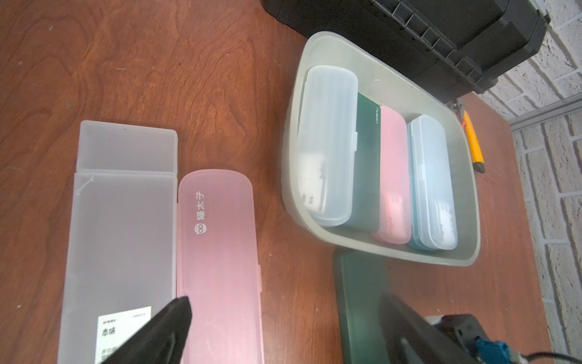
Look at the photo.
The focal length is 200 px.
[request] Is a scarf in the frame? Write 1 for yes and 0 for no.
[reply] 0
[request] Do you have the black lidded toolbox in sight? Write 1 for yes and 0 for no.
[reply] 1
[request] How far from the camera would you say the point at column 273, row 156 is? [mm]
[reply] roughly 264 mm
[request] Tell me the distance between the camera and the point at column 394, row 90. [mm]
[reply] roughly 342 mm
